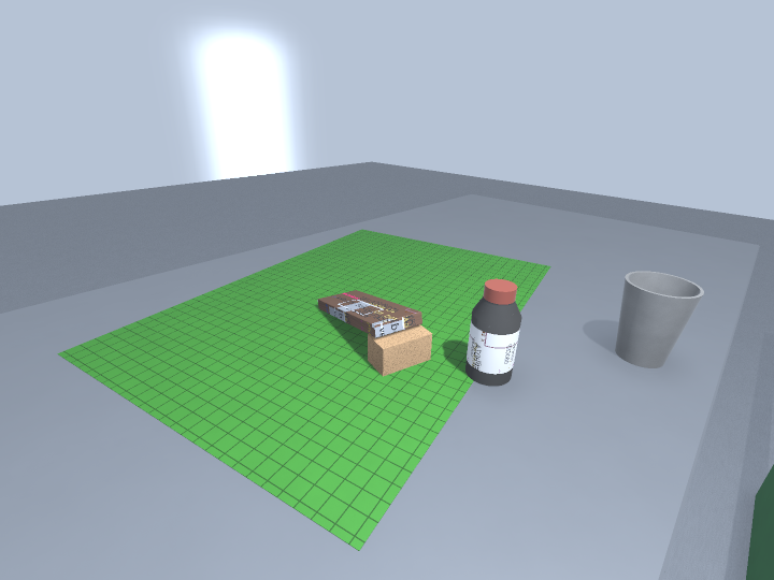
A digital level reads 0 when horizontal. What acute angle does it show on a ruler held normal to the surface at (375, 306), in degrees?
~77 degrees
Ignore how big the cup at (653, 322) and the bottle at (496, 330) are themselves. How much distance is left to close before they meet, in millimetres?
~126 millimetres
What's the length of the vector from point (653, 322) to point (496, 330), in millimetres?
~172 millimetres
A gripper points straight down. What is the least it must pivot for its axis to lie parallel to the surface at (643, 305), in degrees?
~7 degrees
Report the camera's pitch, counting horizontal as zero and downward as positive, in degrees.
~25 degrees
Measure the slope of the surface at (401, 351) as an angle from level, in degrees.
~90 degrees
